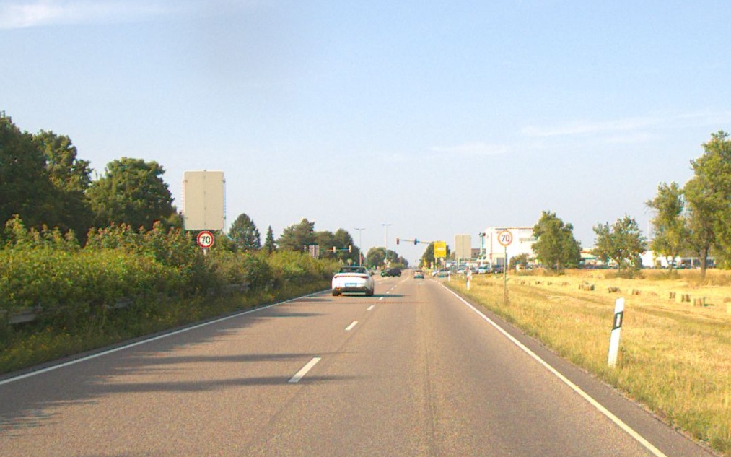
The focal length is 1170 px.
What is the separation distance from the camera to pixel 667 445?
32.4 ft

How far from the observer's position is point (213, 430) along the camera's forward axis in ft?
35.0

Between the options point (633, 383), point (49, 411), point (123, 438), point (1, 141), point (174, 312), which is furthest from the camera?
point (1, 141)

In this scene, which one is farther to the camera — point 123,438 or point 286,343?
point 286,343

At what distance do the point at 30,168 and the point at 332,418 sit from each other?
208 feet

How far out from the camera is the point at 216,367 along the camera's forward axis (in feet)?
56.4

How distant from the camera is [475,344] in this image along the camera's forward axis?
22.1m

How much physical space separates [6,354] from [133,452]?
7674 millimetres

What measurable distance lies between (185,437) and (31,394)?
408 cm

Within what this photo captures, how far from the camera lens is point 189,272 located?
32.0 meters

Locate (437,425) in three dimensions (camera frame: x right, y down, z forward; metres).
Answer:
(0.68, 1.78, 10.95)

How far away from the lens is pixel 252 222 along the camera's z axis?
139 ft

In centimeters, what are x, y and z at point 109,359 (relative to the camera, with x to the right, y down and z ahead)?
(-400, 196, 1848)

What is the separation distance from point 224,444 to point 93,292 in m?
13.5

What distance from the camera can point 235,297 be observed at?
39.2 metres

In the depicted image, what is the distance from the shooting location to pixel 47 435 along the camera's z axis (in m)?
10.3

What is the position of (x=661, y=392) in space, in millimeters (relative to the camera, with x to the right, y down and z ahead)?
(3604, 1904, 13970)

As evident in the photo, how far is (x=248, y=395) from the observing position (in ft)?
43.6

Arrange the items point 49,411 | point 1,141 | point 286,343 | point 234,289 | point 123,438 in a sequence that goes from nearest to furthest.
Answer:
point 123,438 → point 49,411 → point 286,343 → point 234,289 → point 1,141

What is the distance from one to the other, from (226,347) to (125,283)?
16.4 ft

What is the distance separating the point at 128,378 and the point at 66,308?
6983mm

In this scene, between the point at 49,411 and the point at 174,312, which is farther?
the point at 174,312

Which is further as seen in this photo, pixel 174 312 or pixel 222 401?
pixel 174 312
